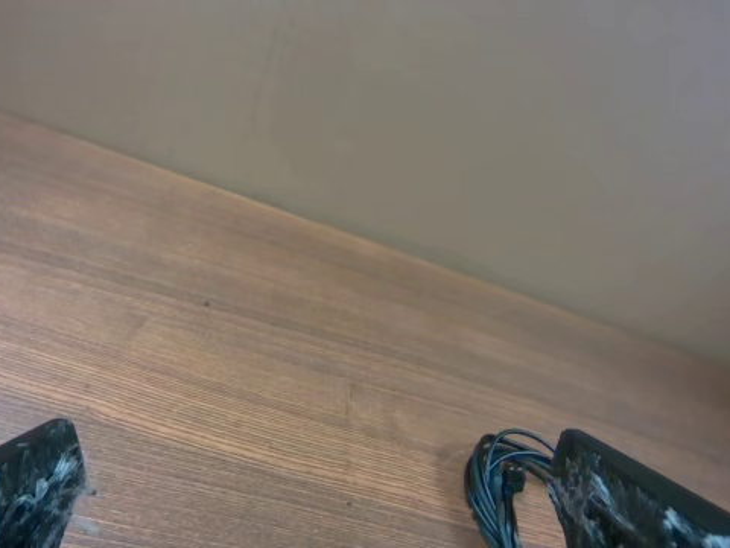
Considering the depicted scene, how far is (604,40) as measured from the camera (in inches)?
21.58

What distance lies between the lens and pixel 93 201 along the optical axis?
0.46 m

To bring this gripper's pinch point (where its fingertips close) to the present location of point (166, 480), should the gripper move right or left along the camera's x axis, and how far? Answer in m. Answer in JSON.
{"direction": "left", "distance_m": 0.099}

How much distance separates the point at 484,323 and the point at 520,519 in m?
0.25

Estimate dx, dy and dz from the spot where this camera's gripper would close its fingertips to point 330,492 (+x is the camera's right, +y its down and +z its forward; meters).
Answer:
(-0.012, 0.098, 0.201)

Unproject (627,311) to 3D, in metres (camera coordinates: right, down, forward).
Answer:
(0.368, 0.053, 0.726)

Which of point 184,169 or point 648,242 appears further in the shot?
point 648,242

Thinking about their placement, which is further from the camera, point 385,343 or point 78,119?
point 78,119

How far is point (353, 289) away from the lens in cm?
51.4

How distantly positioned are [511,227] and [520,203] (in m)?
0.03

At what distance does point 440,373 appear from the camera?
0.45 metres

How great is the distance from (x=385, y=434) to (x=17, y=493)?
0.30 m

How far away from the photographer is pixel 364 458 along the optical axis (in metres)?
0.33

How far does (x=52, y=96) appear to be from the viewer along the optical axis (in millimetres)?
543

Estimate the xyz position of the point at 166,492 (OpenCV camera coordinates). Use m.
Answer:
(-0.106, 0.116, 0.253)

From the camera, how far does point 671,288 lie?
709 millimetres

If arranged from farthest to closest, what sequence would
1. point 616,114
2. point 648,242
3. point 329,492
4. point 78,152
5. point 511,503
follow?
point 648,242
point 616,114
point 78,152
point 511,503
point 329,492

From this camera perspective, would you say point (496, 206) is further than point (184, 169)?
Yes

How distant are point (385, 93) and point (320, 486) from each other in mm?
430

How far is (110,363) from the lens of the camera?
307 mm

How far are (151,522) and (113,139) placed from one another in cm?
48.3

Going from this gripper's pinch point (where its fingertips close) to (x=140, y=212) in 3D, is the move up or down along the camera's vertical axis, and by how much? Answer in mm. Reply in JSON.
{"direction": "up", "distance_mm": 95}

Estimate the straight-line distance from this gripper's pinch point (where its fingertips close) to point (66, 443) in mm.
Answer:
47

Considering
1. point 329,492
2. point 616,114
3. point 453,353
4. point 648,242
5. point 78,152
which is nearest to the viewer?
point 329,492

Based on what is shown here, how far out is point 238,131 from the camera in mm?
577

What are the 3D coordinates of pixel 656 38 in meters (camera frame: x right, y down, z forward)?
(0.309, -0.251, 0.550)

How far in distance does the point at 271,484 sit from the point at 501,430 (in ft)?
0.69
